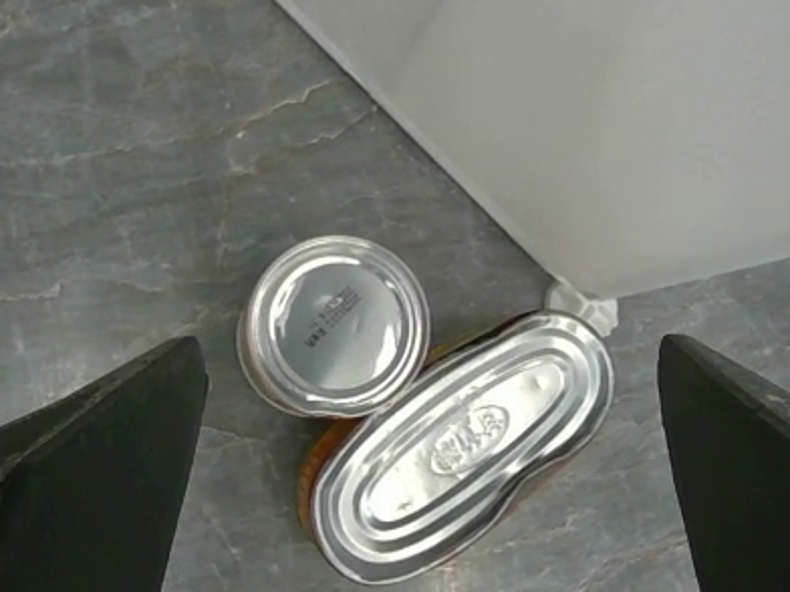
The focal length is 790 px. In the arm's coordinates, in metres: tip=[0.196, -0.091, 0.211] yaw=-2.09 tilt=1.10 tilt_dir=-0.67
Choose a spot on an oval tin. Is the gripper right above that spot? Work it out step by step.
Oval tin: pixel (430, 472)
Spot straight below the gripper: (324, 380)
Offset right in the image ≈ 0.047 m
Offset up in the image ≈ -0.034 m
Image right, in the arm's axes = (cos(yaw), sin(yaw)) = (cos(-2.09), sin(-2.09)) = (-0.496, -0.868)
Image up, in the arm's axes = (-sin(yaw), cos(yaw)) = (0.868, -0.496)
Move = offset right × image right + offset up × image up = 0.047 × (-0.496, -0.868) + (-0.034) × (0.868, -0.496) = (-0.053, -0.024) m
New position = tip + move = (0.196, -0.091) + (-0.053, -0.024) = (0.143, -0.115) m
Length of the move = √((-0.053)² + (-0.024)²) = 0.058 m
Lined up (within 0.02 m)? 0.058 ≥ 0.02, so no
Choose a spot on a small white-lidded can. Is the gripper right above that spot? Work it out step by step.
Small white-lidded can: pixel (335, 315)
Spot straight below the gripper: (324, 380)
Offset right in the image ≈ 0.003 m
Offset up in the image ≈ 0.023 m
Image right, in the arm's axes = (cos(yaw), sin(yaw)) = (cos(-2.09), sin(-2.09)) = (-0.496, -0.868)
Image up, in the arm's axes = (-sin(yaw), cos(yaw)) = (0.868, -0.496)
Move = offset right × image right + offset up × image up = 0.003 × (-0.496, -0.868) + 0.023 × (0.868, -0.496) = (0.018, -0.014) m
New position = tip + move = (0.196, -0.091) + (0.018, -0.014) = (0.214, -0.105) m
Length of the move = √(0.018² + (-0.014)²) = 0.023 m
Lined up (within 0.02 m)? 0.023 ≥ 0.02, so no
